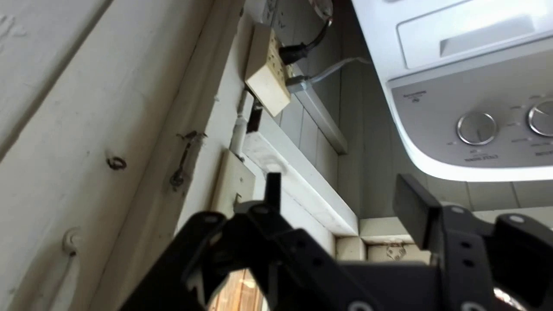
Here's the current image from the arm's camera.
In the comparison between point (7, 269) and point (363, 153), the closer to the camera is point (7, 269).
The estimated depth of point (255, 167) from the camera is 506 mm.
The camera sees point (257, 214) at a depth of 120 mm.
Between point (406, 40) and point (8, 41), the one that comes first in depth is point (8, 41).
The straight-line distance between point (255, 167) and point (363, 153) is 447 mm.
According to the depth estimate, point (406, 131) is 522 mm from the camera.
